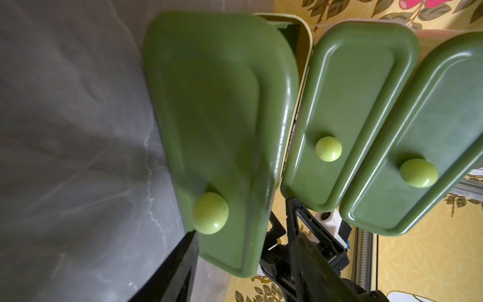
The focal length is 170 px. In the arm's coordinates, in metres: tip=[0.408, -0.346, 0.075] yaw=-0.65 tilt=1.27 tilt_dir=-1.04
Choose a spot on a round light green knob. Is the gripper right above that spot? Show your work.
Round light green knob: at (210, 213)
Spot straight below the gripper: (210, 228)
Gap right in the image ≈ 0.006 m
Gap up in the image ≈ 0.007 m
Image right, in the arm's axes = (cos(yaw), sin(yaw)) = (cos(-0.65), sin(-0.65)) = (0.796, -0.605)
Image up, in the arm's axes = (-sin(yaw), cos(yaw)) = (0.605, 0.796)
Move = gap right × image right + gap up × image up = 0.006 × (0.796, -0.605) + 0.007 × (0.605, 0.796) = (0.009, 0.002) m
Target = tip + move = (0.408, -0.346) + (0.009, 0.002) = (0.417, -0.344) m
Distance to move = √(0.009² + 0.002²) = 0.009 m
Lined up (within 0.02 m)? 0.009 < 0.02, so yes
